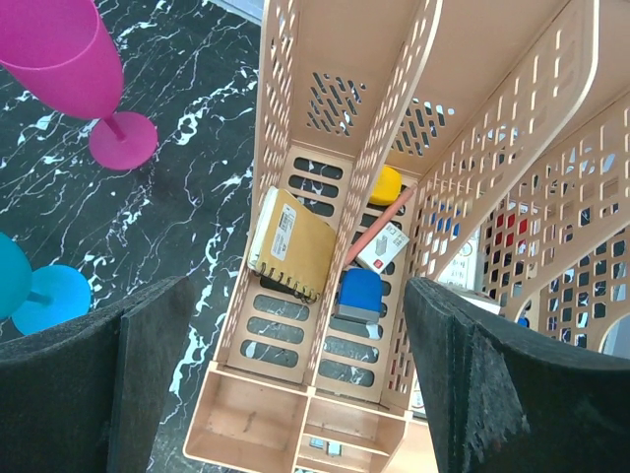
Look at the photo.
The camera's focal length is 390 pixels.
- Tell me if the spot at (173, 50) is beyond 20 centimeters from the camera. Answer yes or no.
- yes
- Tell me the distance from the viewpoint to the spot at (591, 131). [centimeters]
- 29.6 centimeters
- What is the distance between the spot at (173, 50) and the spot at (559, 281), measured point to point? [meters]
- 0.527 meters
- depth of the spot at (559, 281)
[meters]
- 0.410 meters
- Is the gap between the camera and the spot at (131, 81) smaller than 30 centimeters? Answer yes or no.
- no
